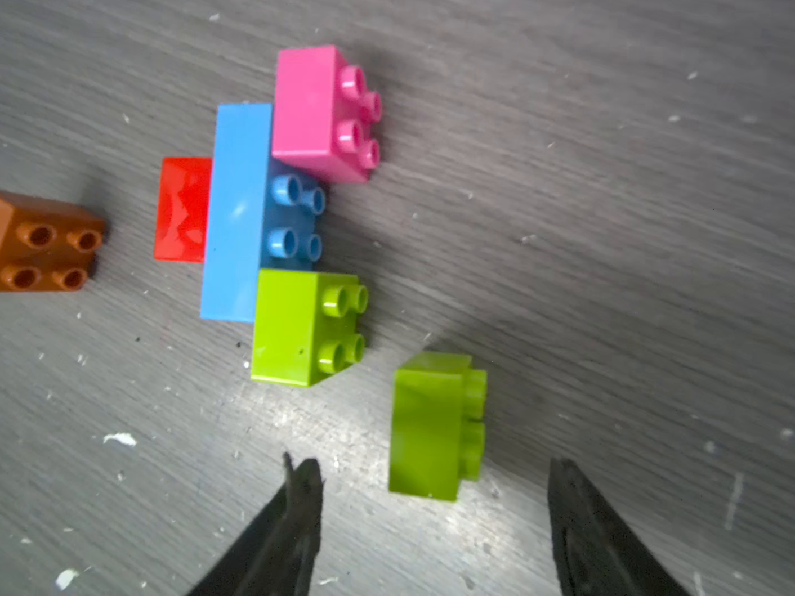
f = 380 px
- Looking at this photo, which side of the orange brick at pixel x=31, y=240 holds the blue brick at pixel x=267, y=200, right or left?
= right
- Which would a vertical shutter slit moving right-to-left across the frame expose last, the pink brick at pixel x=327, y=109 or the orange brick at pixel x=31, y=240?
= the orange brick
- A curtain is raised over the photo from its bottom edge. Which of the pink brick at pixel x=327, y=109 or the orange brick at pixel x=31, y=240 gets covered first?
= the orange brick
